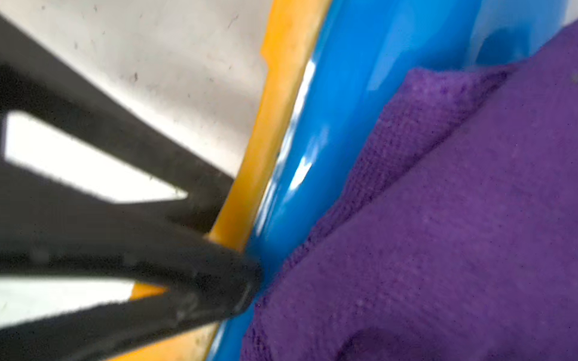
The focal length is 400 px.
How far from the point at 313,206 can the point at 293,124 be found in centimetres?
1.9

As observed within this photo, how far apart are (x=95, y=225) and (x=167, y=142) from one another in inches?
1.56

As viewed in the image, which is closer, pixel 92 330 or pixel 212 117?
pixel 92 330

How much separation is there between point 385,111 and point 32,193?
66mm

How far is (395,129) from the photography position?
0.265 ft

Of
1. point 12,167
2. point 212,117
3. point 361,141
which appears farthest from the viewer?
point 212,117

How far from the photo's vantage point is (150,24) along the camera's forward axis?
17.0cm

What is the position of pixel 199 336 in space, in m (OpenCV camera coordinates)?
(-0.022, 0.037, 0.109)

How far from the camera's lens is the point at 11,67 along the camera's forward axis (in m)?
0.088

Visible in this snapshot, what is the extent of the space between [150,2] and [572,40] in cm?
15.7

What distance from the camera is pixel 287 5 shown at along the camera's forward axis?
0.279 ft

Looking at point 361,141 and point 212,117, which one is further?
point 212,117

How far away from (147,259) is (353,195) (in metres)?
0.044

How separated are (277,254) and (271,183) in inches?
0.69

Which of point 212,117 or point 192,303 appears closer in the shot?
point 192,303

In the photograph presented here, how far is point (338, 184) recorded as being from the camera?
0.094 metres

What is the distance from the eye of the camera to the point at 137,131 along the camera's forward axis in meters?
0.104

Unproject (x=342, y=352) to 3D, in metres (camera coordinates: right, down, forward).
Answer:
(0.010, 0.027, 0.071)

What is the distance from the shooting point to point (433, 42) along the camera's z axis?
0.082 meters

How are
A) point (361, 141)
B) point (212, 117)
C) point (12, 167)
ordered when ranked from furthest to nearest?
point (212, 117)
point (361, 141)
point (12, 167)

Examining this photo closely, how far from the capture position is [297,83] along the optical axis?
8.8cm

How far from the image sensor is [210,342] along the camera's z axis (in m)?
0.108

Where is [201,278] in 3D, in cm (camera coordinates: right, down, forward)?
(-1.9, 2.0, 9.3)
